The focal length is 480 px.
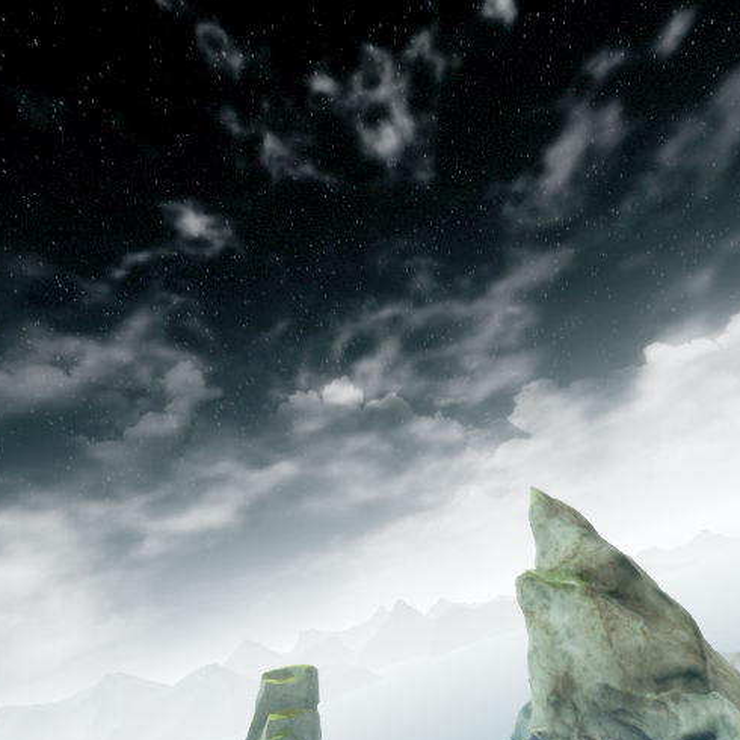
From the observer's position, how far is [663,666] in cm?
2881

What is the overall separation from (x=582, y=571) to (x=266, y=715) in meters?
42.1

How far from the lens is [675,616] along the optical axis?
31130 mm

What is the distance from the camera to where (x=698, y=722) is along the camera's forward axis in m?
26.3

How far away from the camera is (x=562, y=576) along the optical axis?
34.9 m

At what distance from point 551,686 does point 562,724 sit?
2348 mm

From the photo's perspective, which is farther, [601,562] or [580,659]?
[601,562]

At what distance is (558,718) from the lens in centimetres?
3038

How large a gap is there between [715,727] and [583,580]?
11.1 metres

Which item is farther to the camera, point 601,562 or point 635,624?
point 601,562

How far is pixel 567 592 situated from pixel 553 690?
21.8 feet

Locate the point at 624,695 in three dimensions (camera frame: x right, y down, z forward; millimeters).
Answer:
(16977, 22438, 28740)

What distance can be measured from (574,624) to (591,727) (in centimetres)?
630

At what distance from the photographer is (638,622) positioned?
3071 centimetres

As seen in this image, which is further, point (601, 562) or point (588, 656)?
point (601, 562)

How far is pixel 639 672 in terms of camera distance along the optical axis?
1143 inches

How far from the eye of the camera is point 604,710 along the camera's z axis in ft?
95.3

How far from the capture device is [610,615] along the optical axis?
3155 centimetres

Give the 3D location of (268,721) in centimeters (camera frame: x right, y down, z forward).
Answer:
(-1117, 4085, 5217)

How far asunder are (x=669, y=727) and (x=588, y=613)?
305 inches

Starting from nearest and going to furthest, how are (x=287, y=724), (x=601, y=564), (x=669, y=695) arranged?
(x=669, y=695)
(x=601, y=564)
(x=287, y=724)

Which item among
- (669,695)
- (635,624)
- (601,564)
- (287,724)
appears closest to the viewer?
(669,695)

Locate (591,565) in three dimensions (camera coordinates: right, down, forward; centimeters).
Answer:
(1712, 1599, 3434)
